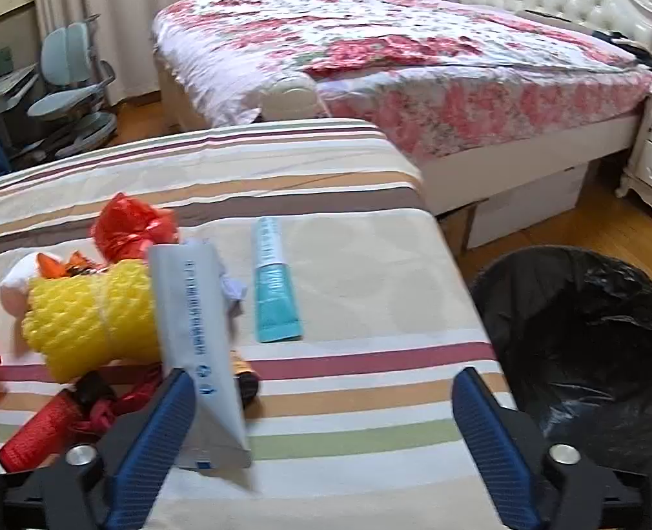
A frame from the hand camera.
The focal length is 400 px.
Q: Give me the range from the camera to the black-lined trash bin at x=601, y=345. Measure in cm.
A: Roughly 35.4 centimetres.
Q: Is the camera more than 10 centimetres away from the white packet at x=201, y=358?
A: yes
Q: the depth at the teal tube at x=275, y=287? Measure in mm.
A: The camera is 224 millimetres from the teal tube at x=275, y=287.
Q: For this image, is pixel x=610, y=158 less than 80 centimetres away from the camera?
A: no
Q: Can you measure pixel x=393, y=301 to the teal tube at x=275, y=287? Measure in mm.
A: Estimated: 67 millimetres.
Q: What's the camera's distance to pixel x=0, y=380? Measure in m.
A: I'd say 0.175 metres.
